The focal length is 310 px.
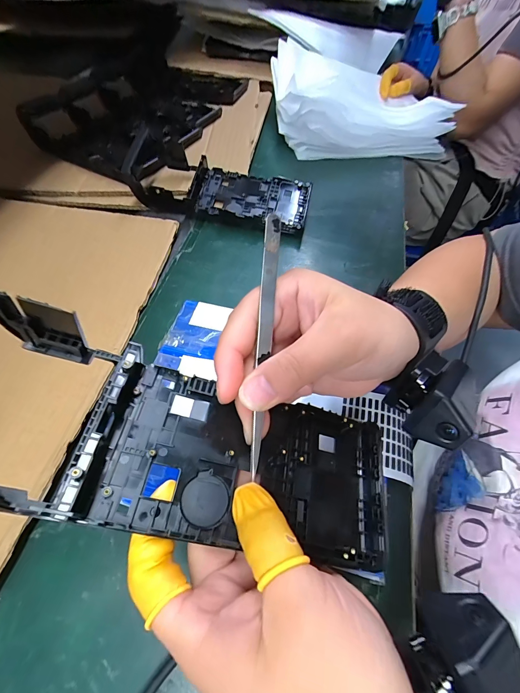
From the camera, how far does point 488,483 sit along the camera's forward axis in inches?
8.56

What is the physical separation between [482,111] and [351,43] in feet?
0.905

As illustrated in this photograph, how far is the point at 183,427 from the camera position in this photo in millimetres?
153

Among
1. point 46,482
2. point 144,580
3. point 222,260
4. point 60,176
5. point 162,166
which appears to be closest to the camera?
point 144,580

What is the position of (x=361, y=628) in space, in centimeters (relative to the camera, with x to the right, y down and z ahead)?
(3.3, 9.3, 9.9)

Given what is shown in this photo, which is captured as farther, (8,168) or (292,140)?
(8,168)

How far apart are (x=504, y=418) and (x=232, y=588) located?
221 millimetres

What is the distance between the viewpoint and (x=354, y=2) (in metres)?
0.569

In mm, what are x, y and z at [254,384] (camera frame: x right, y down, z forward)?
(-3, 18, 140)

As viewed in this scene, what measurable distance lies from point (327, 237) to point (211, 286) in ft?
0.528

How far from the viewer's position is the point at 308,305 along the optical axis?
0.498ft

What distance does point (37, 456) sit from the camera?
22.5 centimetres

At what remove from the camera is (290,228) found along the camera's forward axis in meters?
0.382

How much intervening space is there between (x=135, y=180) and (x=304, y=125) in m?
0.279

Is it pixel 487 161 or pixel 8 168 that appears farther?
pixel 487 161

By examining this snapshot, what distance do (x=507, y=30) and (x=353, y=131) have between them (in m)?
0.314

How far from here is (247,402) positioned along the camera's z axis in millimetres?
138

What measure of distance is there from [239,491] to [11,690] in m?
0.181

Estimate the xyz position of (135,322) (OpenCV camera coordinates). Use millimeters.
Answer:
(-121, -23, 304)

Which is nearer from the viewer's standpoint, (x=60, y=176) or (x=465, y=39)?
(x=60, y=176)

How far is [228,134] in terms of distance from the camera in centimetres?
50.0

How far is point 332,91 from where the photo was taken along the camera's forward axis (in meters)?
0.451

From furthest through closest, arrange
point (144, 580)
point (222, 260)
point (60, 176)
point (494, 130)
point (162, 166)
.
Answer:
point (494, 130)
point (60, 176)
point (162, 166)
point (222, 260)
point (144, 580)
